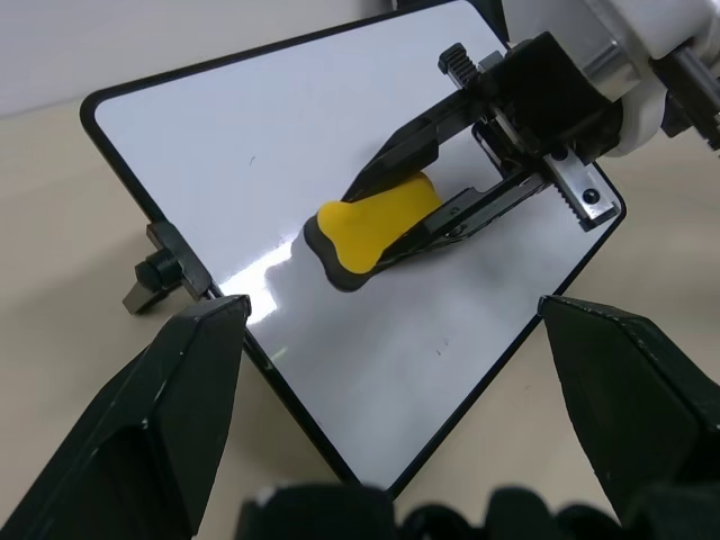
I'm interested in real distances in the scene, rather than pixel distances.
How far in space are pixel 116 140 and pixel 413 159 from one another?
11.5 cm

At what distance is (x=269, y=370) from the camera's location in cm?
16.2

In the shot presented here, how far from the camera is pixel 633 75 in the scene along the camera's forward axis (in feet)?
0.450

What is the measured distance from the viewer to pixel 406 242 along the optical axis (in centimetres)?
18.3

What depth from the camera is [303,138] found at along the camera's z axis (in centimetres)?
20.0

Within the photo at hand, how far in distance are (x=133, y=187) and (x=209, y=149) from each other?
0.111 feet

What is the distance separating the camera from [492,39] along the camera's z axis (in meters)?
0.289

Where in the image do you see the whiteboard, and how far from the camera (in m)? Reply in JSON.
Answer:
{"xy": [281, 145], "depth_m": 0.195}

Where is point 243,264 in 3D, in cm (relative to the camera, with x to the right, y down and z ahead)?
(-4.5, -0.3, 17.0)

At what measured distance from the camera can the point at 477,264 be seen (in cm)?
21.9

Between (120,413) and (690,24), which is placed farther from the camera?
(690,24)

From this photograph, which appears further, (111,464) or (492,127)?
(492,127)

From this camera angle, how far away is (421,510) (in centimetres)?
6.2

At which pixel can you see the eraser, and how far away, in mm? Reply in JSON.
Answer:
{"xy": [371, 219], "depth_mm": 187}

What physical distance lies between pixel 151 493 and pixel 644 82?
174mm

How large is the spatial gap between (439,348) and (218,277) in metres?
0.098

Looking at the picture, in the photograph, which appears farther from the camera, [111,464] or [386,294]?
[386,294]

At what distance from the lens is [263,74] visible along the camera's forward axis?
0.203 meters

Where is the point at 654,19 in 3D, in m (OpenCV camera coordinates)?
(0.077, -0.067, 0.116)
